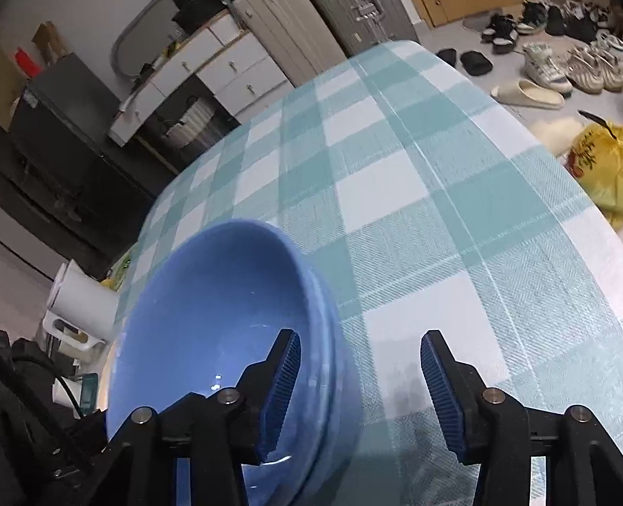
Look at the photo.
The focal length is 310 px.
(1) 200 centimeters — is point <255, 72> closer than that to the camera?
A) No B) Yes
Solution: B
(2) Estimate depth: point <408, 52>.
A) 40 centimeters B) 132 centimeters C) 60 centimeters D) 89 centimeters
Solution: A
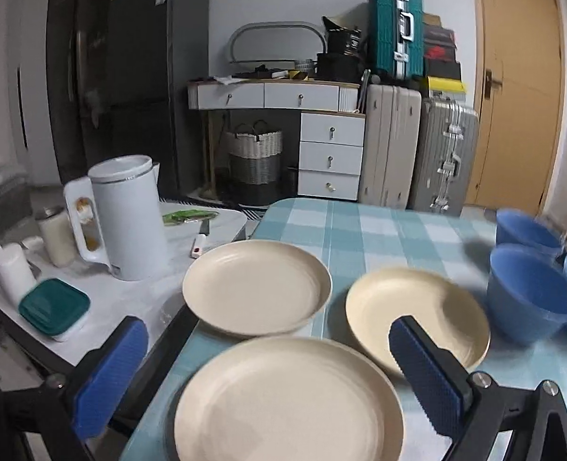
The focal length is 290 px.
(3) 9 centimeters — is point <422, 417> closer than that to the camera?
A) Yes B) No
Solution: B
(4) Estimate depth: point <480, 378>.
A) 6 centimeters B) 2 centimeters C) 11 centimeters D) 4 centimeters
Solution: A
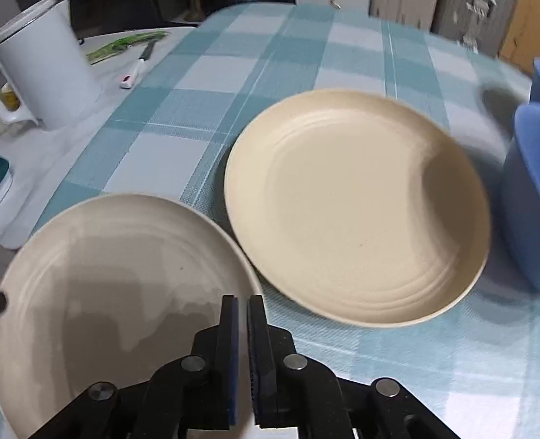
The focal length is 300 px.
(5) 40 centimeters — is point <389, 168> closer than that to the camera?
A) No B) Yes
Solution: B
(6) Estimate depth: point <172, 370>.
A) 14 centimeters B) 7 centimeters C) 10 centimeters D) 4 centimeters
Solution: B
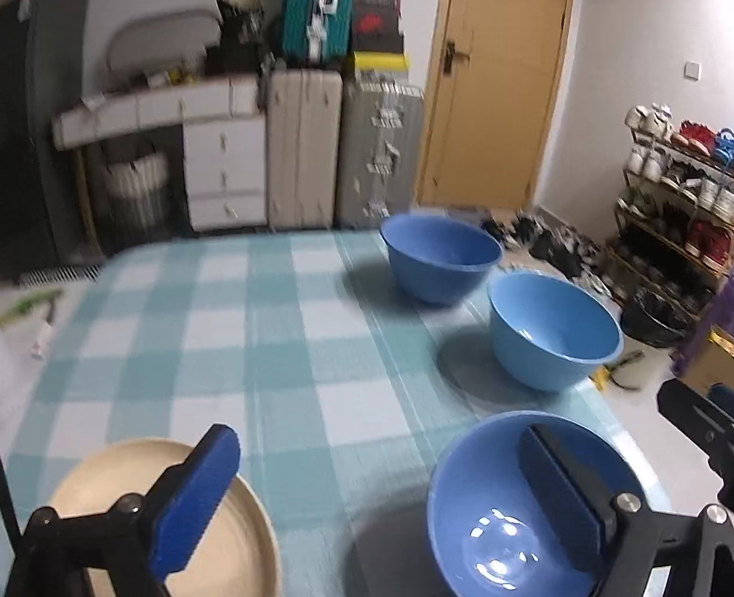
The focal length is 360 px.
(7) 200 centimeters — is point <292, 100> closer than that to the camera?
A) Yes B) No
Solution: A
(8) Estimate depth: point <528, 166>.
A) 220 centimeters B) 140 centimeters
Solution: A
